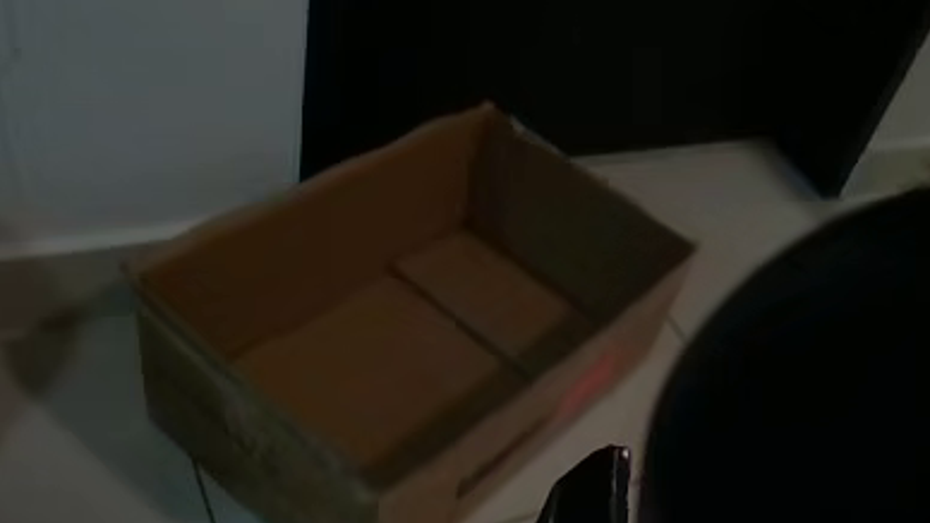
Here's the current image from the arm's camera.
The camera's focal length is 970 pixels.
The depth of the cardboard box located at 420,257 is 44.8 inches.
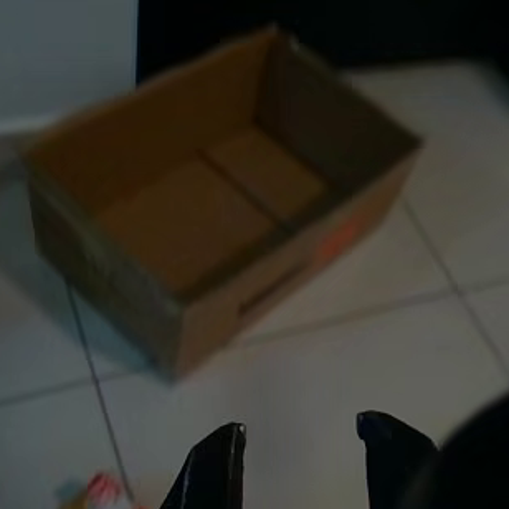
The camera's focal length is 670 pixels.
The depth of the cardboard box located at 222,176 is 41.5 inches.
